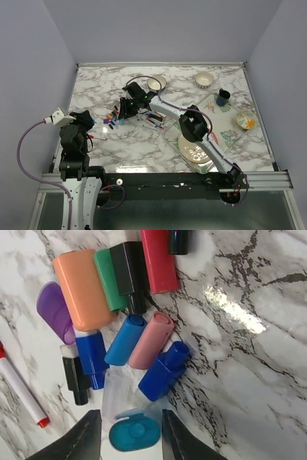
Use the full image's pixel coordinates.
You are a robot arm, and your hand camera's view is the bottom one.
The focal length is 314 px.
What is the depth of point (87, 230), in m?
0.17
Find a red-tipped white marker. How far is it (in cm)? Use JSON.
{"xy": [14, 379], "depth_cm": 26.8}
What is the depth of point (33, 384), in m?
0.26
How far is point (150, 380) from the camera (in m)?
0.16
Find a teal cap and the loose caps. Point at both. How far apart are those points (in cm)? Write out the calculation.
Teal cap: pixel (134, 433), depth ≈ 14.5 cm
Loose caps: pixel (118, 303), depth ≈ 15.7 cm
Gap in the image plane ≈ 6.4 cm
Depth gap = 15.7 - 14.5 = 1.2 cm
Total distance = √(gap in the image plane² + depth gap²) = √(6.4² + 1.2²) = 6.5 cm
